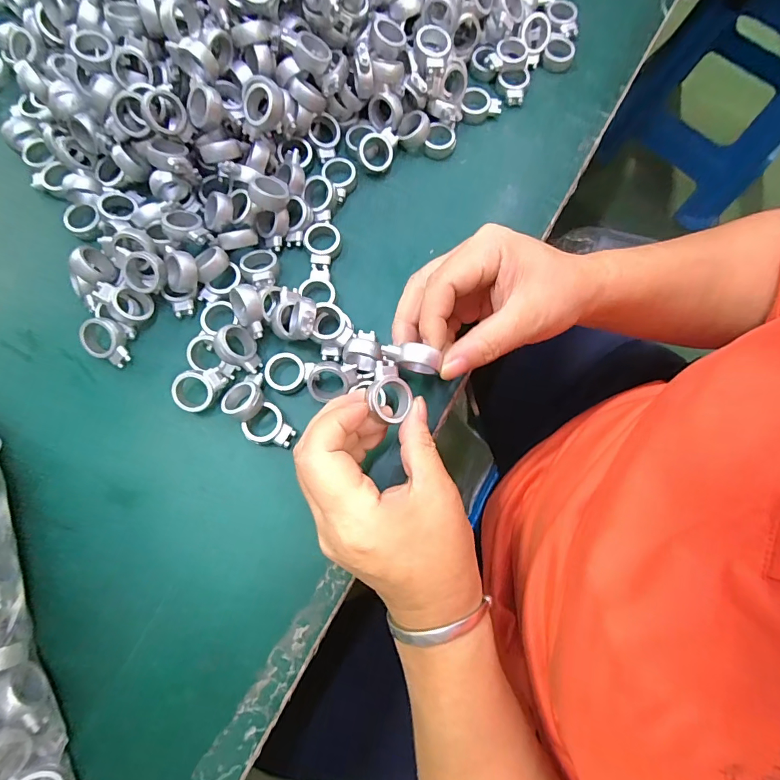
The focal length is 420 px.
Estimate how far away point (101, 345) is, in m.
0.28
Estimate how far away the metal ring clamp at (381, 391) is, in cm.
22.9
